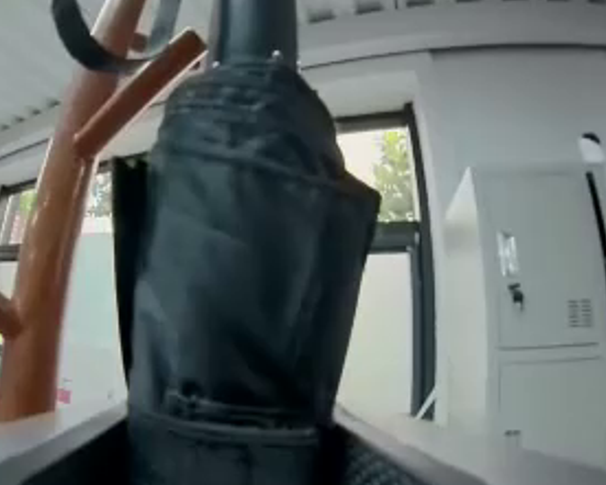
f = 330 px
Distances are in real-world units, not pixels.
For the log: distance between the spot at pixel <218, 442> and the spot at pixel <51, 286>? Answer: A string stretched from the spot at pixel <218, 442> to the spot at pixel <51, 286> would measure 5.0 in.
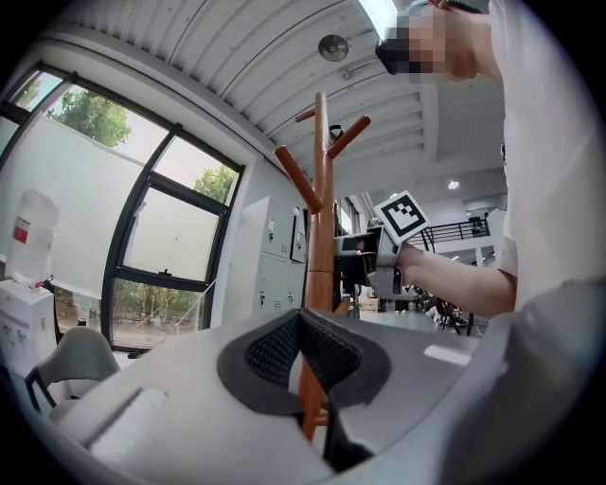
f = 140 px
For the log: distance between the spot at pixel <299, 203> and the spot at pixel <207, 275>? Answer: A string stretched from the spot at pixel <299, 203> to the spot at pixel <207, 275> would measure 64.9 in.
